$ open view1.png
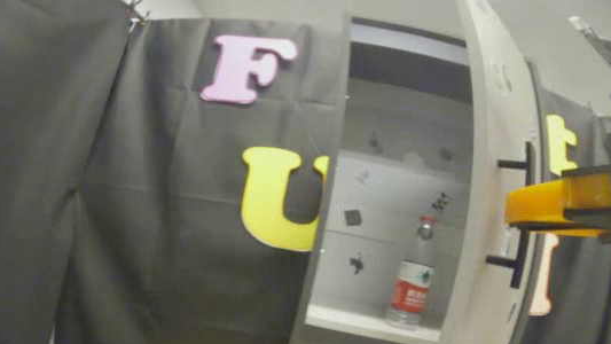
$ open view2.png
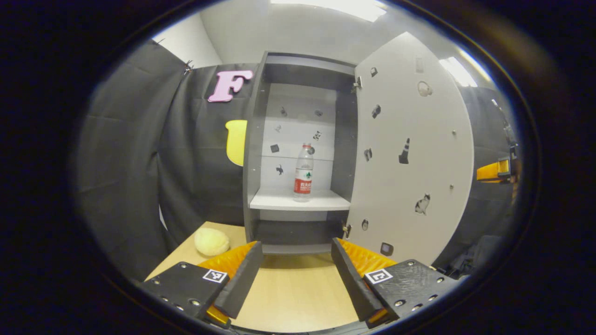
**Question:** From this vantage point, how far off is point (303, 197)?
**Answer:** 544 millimetres

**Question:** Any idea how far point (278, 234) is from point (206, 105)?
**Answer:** 1036 millimetres

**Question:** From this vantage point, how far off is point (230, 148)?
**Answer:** 843 millimetres

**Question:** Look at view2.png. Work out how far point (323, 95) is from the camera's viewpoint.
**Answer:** 748 millimetres

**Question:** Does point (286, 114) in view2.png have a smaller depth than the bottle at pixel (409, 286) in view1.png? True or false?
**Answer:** false

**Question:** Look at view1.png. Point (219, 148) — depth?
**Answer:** 1138 millimetres

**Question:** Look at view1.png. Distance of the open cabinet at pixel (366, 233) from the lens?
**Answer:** 901 millimetres

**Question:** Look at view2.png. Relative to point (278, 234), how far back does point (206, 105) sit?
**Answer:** 195 millimetres

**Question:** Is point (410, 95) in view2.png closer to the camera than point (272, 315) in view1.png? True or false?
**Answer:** true

